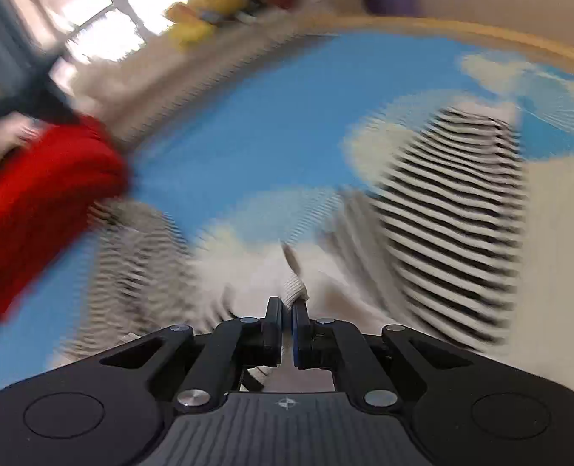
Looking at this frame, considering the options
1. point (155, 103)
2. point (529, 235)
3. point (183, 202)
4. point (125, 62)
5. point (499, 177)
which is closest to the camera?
point (529, 235)

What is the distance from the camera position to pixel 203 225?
47.0 cm

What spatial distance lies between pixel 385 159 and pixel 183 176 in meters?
0.40

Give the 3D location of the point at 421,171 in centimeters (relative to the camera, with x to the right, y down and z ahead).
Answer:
(16.5, -7.5, 36.0)

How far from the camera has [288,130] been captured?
0.57 m

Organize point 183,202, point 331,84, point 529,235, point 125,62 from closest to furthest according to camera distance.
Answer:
point 529,235
point 183,202
point 331,84
point 125,62

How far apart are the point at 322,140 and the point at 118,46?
68.47 inches

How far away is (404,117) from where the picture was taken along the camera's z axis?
0.45m

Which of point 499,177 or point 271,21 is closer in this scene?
point 499,177

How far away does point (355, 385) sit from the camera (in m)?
0.06

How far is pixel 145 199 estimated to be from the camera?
0.62 metres

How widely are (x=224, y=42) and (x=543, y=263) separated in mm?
1165

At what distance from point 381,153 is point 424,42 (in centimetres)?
46.7

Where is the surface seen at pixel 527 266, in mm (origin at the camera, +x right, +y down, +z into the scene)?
(221, 31, 231)

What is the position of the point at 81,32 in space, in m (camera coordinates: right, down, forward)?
(-1.203, -1.175, 1.292)

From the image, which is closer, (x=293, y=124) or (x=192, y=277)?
(x=192, y=277)

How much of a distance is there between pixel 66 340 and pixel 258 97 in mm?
687

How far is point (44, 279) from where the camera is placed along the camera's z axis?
0.61 meters

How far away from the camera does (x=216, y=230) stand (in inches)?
17.63

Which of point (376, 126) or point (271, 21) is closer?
point (376, 126)

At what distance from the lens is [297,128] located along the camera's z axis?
55.4cm

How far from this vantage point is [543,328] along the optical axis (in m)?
0.19

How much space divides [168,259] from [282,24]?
42.17 inches
